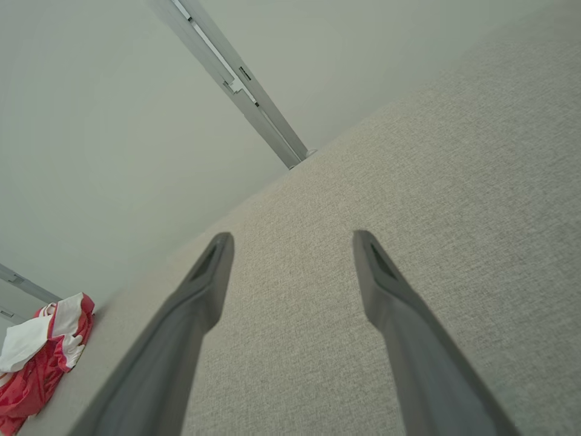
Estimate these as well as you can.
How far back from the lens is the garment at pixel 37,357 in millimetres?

around 453 mm

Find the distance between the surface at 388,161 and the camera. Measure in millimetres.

around 302 mm

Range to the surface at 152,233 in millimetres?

around 842 mm

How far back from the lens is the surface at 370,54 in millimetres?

around 628 mm

